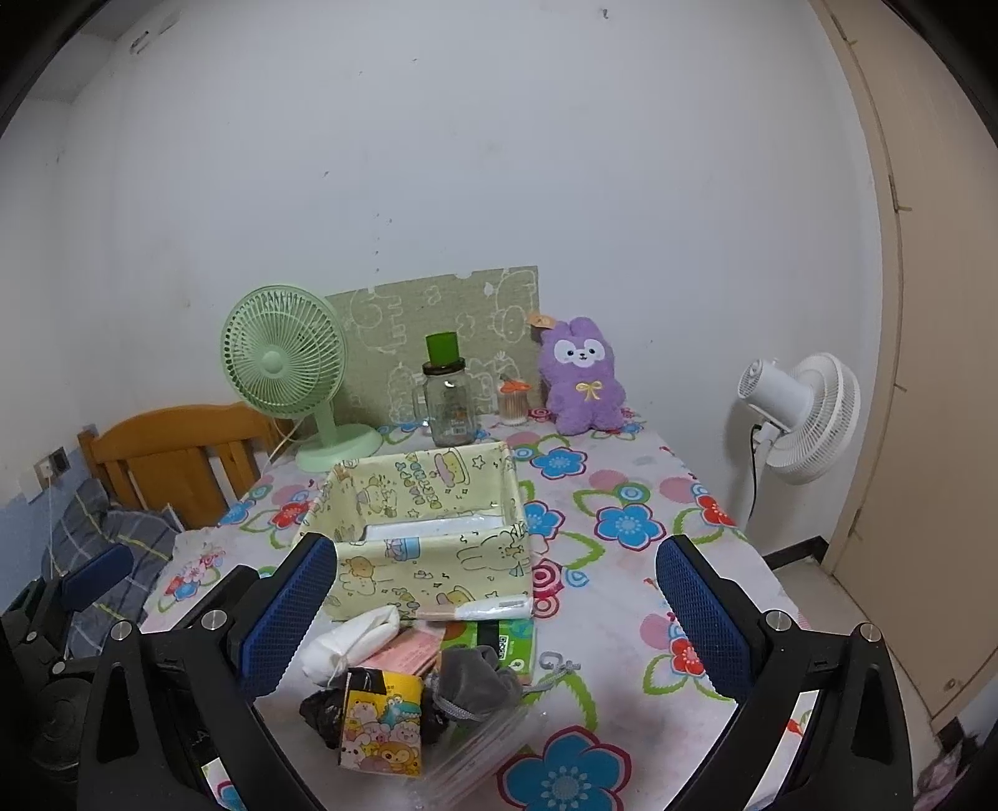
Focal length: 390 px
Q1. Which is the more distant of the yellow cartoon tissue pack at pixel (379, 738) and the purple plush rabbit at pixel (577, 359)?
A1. purple plush rabbit

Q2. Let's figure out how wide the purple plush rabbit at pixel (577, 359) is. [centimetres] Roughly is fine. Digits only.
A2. 12

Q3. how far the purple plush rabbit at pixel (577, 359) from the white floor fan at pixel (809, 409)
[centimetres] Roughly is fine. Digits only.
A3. 49

